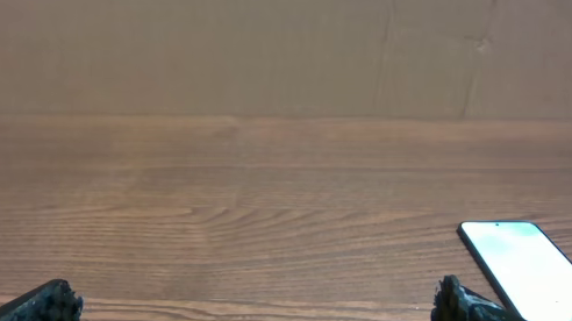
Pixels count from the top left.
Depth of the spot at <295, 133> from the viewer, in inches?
approximately 22.2 inches
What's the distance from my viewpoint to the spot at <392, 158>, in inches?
approximately 20.0 inches
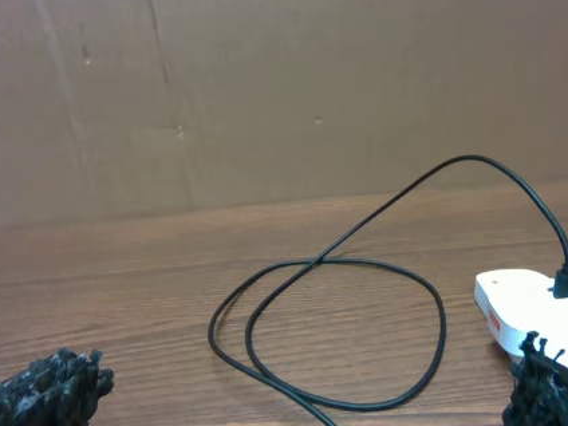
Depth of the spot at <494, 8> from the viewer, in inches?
approximately 20.5 inches
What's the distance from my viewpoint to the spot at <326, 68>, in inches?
approximately 22.2 inches
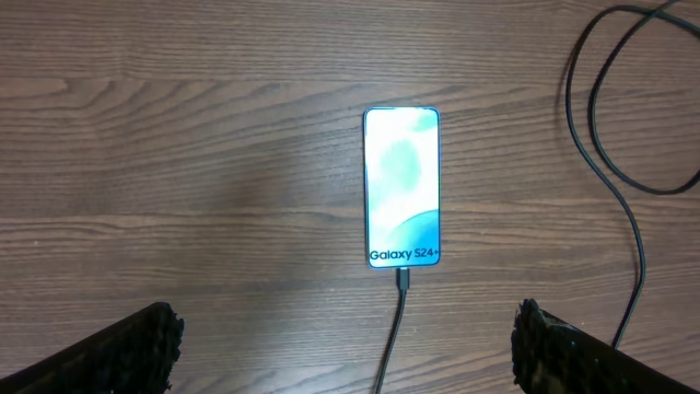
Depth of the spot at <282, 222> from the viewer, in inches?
approximately 13.7 inches
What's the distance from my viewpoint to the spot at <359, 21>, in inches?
approximately 13.6 inches
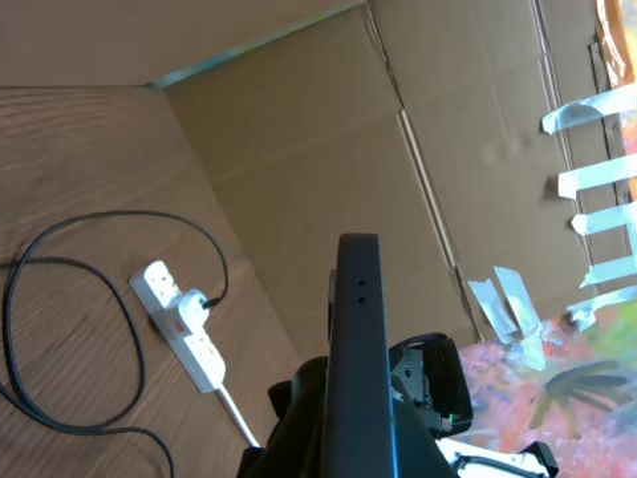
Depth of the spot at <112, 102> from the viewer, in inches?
approximately 28.2 inches
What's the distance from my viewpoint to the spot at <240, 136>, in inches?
approximately 36.4 inches
